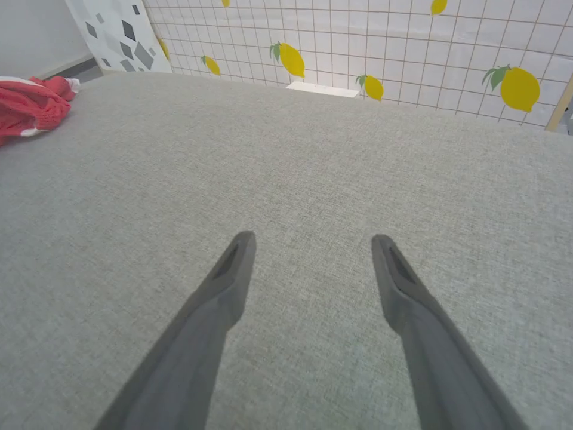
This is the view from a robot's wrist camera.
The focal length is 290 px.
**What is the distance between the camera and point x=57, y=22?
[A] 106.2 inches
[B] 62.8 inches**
[B] 62.8 inches

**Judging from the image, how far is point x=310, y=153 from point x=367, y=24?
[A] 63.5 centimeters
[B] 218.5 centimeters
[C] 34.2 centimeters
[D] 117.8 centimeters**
[A] 63.5 centimeters

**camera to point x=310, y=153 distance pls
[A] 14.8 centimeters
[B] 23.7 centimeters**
[B] 23.7 centimeters

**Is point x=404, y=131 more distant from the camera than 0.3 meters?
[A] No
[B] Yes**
[A] No

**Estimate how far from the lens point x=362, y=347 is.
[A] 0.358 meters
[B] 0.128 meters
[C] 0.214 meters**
[B] 0.128 meters

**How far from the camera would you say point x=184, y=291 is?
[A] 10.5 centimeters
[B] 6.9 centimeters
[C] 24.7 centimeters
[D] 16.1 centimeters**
[D] 16.1 centimeters

